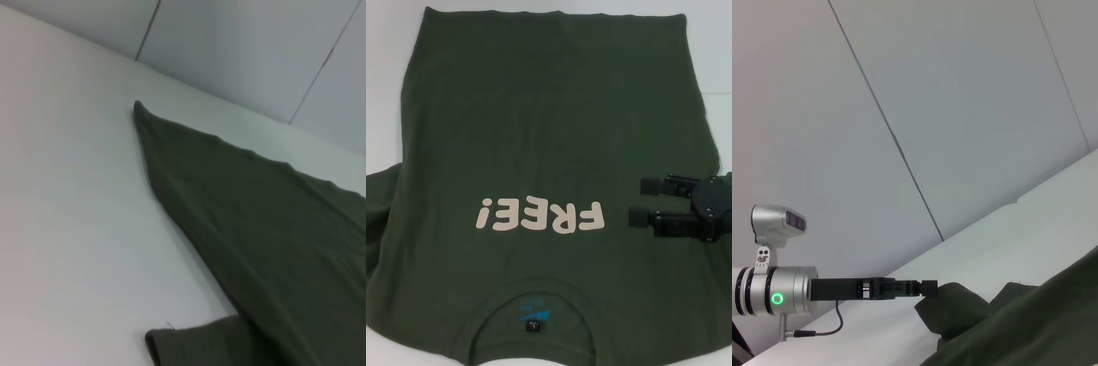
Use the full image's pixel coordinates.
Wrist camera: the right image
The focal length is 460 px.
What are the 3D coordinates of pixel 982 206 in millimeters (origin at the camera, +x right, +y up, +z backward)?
(137, -47, -936)

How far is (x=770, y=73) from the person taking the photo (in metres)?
0.76

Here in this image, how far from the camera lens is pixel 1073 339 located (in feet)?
1.47

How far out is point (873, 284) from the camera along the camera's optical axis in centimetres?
52.6

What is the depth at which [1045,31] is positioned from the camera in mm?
937

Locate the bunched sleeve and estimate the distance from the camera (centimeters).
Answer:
[954, 306], 56.5 centimeters

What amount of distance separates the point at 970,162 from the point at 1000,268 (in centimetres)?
29.6

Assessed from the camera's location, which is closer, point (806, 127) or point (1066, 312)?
point (1066, 312)

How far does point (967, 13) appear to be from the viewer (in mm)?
874

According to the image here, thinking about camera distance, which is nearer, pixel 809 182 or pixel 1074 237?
pixel 1074 237

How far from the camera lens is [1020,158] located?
37.60 inches

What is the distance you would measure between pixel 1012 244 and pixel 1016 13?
0.47 m

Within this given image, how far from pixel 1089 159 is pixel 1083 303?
0.52 m

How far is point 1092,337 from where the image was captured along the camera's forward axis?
440 mm

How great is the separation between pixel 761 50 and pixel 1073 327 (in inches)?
24.13

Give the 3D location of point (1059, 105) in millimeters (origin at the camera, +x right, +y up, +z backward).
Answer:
(303, 165, -972)

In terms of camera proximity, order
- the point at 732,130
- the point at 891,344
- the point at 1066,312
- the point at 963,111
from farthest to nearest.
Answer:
the point at 963,111 → the point at 732,130 → the point at 891,344 → the point at 1066,312

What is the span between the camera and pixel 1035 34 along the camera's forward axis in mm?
930
